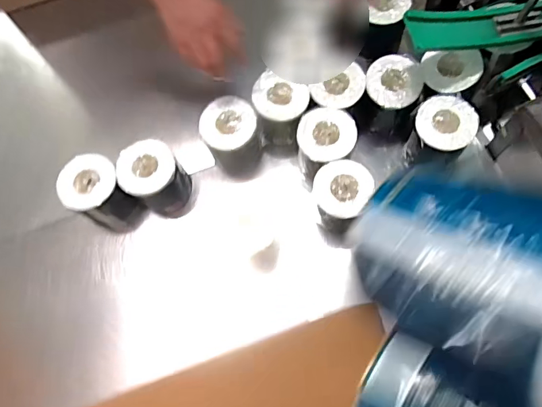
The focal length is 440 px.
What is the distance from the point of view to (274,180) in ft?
2.733

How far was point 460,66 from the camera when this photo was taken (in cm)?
70.3

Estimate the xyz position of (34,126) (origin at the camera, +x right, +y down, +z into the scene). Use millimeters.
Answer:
(-506, -164, 949)

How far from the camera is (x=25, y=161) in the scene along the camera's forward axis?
0.939 meters

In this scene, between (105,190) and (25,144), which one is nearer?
(105,190)

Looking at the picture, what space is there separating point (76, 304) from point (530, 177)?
810 millimetres

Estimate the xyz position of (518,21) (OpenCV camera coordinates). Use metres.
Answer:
(0.360, -0.264, 0.644)

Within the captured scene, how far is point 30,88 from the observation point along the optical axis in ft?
3.053

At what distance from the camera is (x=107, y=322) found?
30.97 inches

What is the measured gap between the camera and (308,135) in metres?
0.702

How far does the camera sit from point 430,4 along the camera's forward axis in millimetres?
794

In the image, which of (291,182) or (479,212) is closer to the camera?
(479,212)

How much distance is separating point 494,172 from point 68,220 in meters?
0.743

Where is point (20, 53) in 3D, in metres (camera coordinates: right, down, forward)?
(-0.513, -0.308, 0.907)

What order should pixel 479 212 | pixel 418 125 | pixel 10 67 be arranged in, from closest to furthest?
pixel 479 212 → pixel 418 125 → pixel 10 67

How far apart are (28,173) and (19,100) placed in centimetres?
15.2

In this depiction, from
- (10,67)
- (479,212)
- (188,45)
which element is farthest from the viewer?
(10,67)

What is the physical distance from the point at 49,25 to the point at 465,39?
0.817 meters

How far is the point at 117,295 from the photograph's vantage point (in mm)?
782

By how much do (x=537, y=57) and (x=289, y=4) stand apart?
15.79 inches

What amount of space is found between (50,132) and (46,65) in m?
0.142

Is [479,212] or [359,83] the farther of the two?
[359,83]

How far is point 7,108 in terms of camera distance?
896 mm
